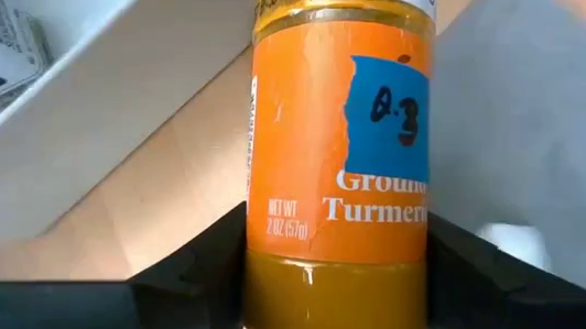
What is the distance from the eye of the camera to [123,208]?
6.94 inches

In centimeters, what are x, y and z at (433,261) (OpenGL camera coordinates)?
(3.1, -2.1, -7.9)

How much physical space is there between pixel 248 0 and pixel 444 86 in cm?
9.0

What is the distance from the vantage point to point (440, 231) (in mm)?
84

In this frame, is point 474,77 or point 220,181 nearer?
point 474,77

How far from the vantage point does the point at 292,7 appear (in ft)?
0.251

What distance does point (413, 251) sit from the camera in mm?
74

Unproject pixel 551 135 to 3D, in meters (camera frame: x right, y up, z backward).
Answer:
(0.100, 0.011, -0.140)

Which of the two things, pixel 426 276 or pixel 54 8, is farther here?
pixel 54 8

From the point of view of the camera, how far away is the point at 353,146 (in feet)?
0.234

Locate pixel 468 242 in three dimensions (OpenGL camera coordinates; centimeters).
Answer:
(3.8, -1.7, -7.8)

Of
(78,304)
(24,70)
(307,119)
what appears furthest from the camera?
(24,70)

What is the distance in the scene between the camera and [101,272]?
0.174m

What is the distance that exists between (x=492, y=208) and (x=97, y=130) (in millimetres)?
158

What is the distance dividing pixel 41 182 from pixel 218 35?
0.291 ft

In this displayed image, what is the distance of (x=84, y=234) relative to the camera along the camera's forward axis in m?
0.176

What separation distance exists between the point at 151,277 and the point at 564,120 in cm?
15.5

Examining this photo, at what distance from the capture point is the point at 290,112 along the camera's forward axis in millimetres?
75

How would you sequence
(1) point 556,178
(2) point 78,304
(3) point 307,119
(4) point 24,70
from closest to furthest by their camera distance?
1. (2) point 78,304
2. (3) point 307,119
3. (1) point 556,178
4. (4) point 24,70

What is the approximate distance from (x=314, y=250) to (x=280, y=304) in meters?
0.013

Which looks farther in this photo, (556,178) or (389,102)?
(556,178)

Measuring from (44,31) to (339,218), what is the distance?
0.662 feet

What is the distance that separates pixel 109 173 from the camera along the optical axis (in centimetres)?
17.7
